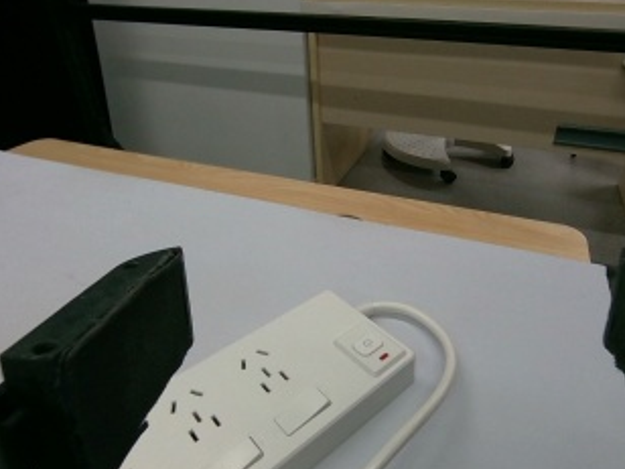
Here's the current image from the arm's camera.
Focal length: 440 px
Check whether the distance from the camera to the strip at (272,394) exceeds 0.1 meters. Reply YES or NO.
YES.
